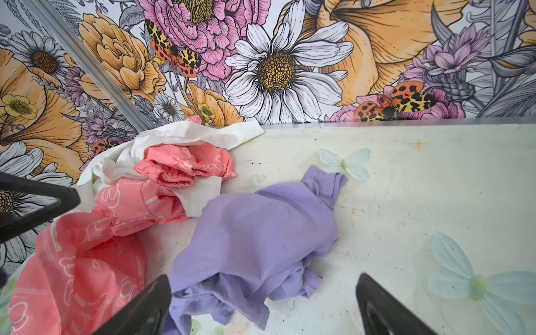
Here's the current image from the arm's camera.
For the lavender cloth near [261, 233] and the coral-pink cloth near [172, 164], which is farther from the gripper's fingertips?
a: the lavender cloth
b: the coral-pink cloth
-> b
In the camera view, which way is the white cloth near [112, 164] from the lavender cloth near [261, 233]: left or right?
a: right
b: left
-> b
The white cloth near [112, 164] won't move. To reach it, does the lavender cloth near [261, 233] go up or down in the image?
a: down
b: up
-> b
